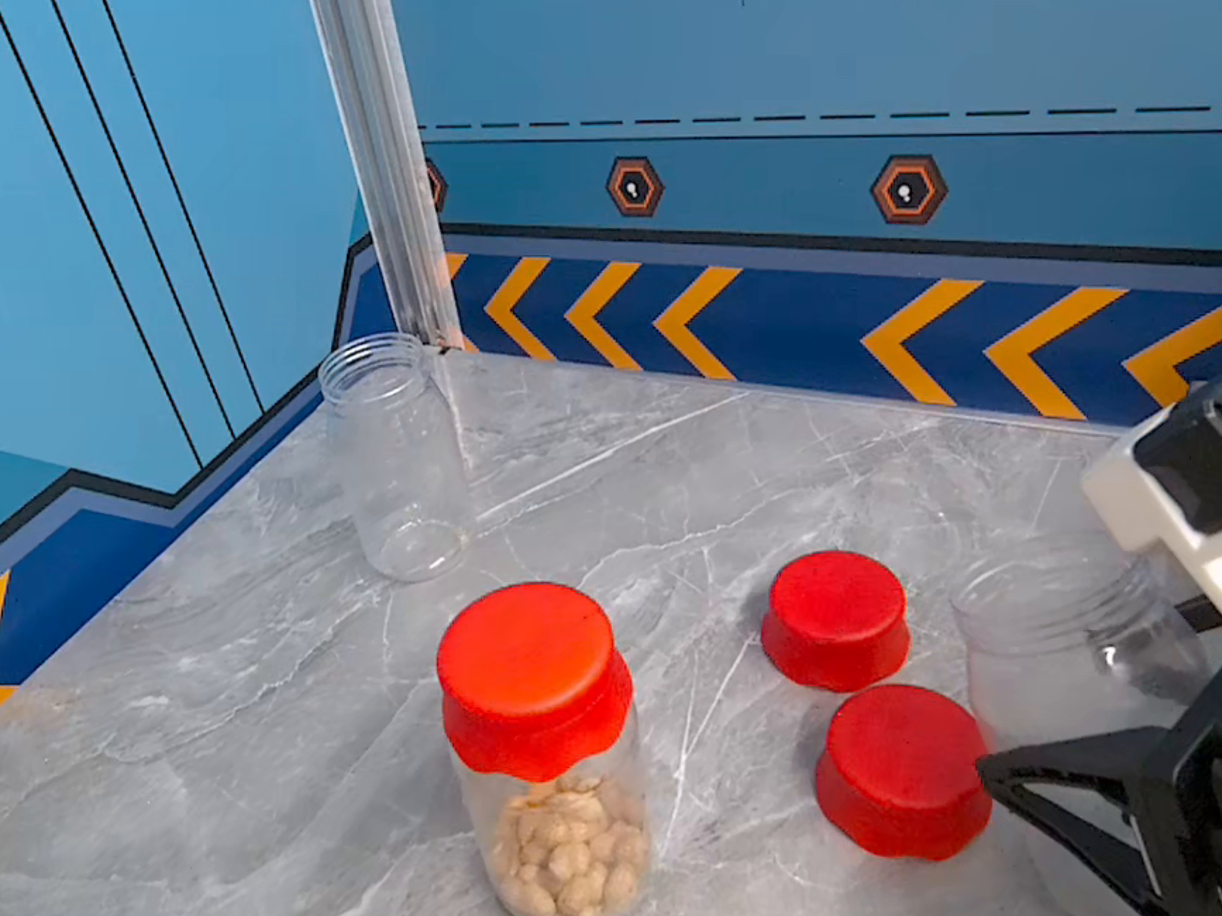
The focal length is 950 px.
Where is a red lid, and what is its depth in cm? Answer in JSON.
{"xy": [902, 792], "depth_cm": 39.0}
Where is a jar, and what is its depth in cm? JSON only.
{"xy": [536, 681], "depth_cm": 32.7}
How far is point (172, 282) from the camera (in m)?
0.660
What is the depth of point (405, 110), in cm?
76.8
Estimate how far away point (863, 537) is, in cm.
54.8
